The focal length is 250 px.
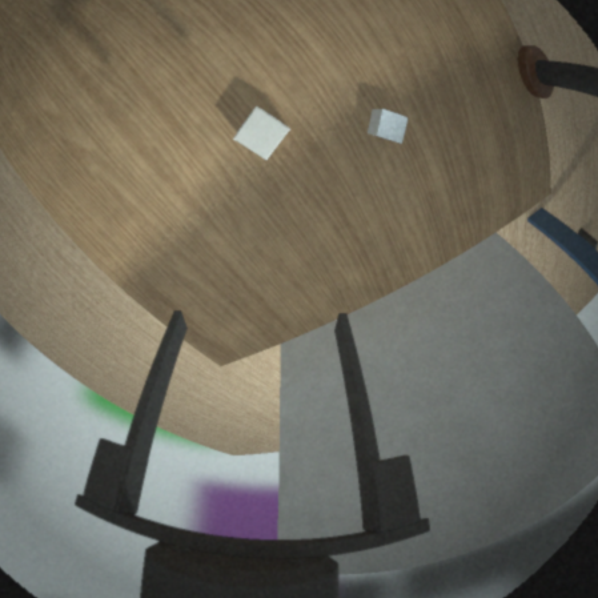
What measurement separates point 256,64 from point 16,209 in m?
2.30

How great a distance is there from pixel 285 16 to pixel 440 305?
0.69 m

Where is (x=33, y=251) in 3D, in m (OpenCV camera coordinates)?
(-2.194, -0.336, 1.165)

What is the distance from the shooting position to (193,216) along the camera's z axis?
292 millimetres

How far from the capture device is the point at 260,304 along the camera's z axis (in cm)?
40.4

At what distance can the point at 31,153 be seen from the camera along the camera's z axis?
0.548 ft

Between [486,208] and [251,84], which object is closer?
[251,84]

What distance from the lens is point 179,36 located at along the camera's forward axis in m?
0.13

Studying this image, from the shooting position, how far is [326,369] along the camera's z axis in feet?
2.27

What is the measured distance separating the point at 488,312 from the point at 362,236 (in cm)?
44.7

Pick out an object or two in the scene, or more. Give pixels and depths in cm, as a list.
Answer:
- block [261, 132]: 19.8 cm
- cube [388, 125]: 20.5 cm

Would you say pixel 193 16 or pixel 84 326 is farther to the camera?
pixel 84 326

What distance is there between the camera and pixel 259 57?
16.9 centimetres

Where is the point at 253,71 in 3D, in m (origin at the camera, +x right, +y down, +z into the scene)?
(-0.040, -0.241, 0.179)

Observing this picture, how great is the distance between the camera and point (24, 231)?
3.377 feet

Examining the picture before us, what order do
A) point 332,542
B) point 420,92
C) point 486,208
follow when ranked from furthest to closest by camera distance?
point 486,208 → point 420,92 → point 332,542

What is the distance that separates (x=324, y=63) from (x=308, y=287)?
0.31m

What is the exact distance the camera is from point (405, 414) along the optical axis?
1.598 feet
